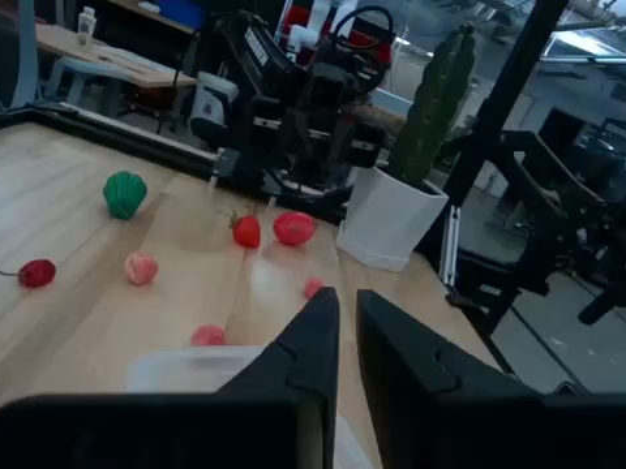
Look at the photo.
(1) How long would a straight line from pixel x=108, y=362 to pixel x=595, y=84 be, in inches? Tell me briefly.
Solution: The distance from pixel x=108, y=362 to pixel x=595, y=84 is 219.8 inches.
(2) Which is further off, pixel x=84, y=267 or pixel x=603, y=50? Tell me briefly.
Solution: For pixel x=84, y=267 versus pixel x=603, y=50, the deeper object is pixel x=603, y=50.
(3) What depth does the camera see pixel x=108, y=362 at, in inches? Tell me briefly.
Solution: Measured from the camera, pixel x=108, y=362 is 11.9 inches away.
(4) So which is further, pixel x=324, y=214 or pixel x=252, y=313? Answer in a sentence.
Solution: Of pixel x=324, y=214 and pixel x=252, y=313, the one sitting further away is pixel x=324, y=214.
(5) Let me check the distance from pixel x=496, y=24 to pixel x=324, y=214. (in inches) Tell me briefly.
Solution: The straight-line distance between pixel x=496, y=24 and pixel x=324, y=214 is 182.8 inches.
(6) Could you estimate how far pixel x=595, y=84 is from the camera, in inches? Tell me briefly.
Solution: The distance from the camera to pixel x=595, y=84 is 179.2 inches.
(7) Estimate, in the real 3D scene, the distance from pixel x=84, y=267 to pixel x=603, y=50. (in inches) Tell me briefly.
Solution: Straight-line distance, pixel x=84, y=267 to pixel x=603, y=50: 215.0 inches.
(8) Tell me how far into the scene pixel x=496, y=24 sits, measured from the camera. (in inches) Answer in a sentence.
Solution: From the look of it, pixel x=496, y=24 is 174.4 inches from the camera.
